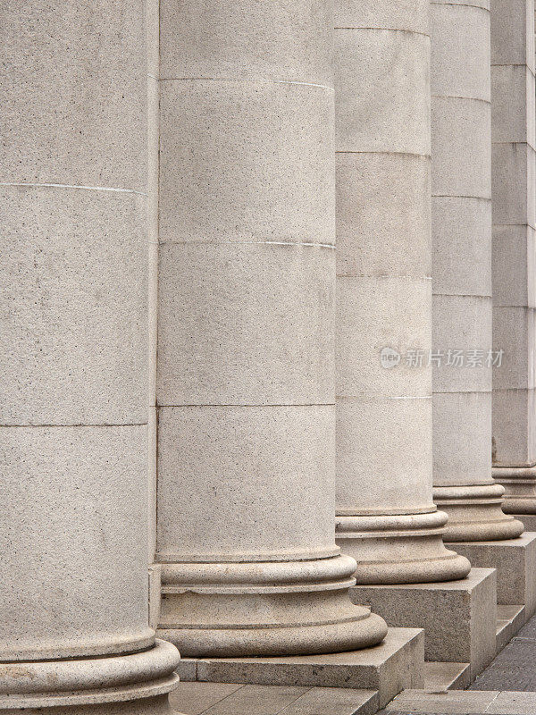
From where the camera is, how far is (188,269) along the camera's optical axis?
16.6m

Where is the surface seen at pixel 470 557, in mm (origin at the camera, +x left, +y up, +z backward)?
(-4262, -4206, -28266)

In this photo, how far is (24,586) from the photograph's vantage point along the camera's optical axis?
11047 mm

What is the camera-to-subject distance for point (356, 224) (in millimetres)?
22141

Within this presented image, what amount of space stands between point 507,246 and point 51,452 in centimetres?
2657

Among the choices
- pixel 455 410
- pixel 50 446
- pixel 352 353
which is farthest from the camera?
pixel 455 410

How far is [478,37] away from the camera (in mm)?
29234

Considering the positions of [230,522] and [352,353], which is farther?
[352,353]

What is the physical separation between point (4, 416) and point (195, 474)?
569 cm

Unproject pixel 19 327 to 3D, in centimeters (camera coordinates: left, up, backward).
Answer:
(205, 25, -1105)

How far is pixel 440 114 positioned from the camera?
1133 inches

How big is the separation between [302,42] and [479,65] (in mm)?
13311

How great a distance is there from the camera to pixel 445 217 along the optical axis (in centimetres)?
2853

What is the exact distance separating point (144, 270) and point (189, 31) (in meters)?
5.94

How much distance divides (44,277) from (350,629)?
7566 mm

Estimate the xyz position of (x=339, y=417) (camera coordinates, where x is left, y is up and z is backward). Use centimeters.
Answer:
(-118, -99, -2197)

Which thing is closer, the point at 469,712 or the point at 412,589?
the point at 469,712

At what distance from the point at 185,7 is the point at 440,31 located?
13.1m

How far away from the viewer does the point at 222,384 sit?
53.7ft

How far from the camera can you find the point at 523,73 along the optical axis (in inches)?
1452

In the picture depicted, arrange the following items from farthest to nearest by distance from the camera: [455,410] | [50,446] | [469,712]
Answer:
[455,410] > [469,712] > [50,446]

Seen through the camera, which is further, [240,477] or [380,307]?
[380,307]

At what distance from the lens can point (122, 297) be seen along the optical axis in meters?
11.6
